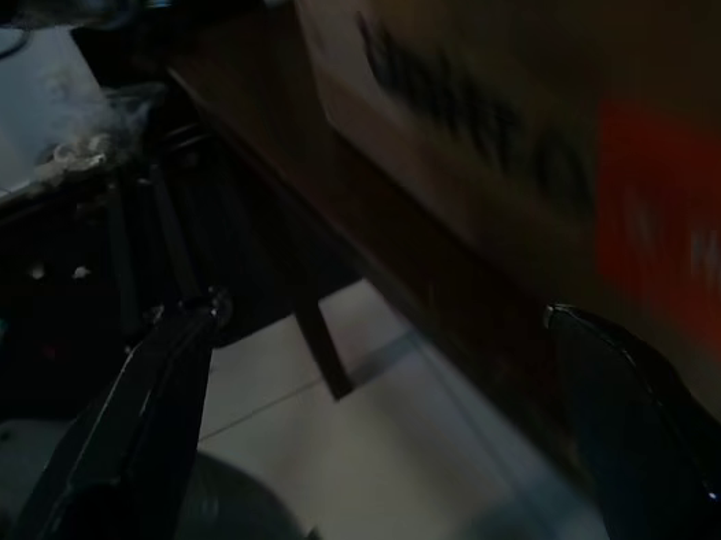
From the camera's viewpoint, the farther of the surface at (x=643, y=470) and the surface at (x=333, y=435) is the surface at (x=333, y=435).
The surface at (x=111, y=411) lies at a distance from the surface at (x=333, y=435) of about 0.846 m.
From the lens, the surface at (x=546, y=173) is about 0.196 m away.
